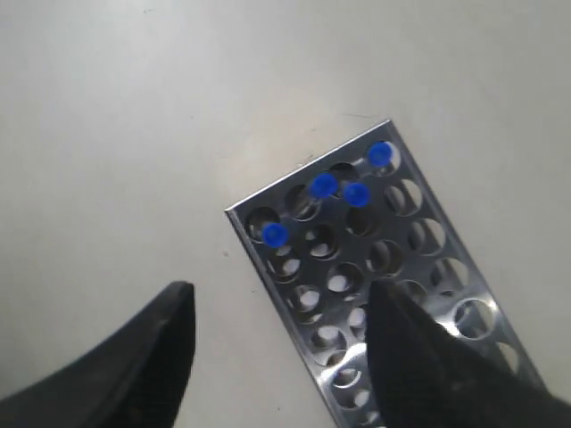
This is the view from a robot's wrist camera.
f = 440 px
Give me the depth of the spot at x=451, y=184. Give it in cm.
34.1
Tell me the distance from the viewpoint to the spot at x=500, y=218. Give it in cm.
33.8
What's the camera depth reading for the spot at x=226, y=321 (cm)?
33.2
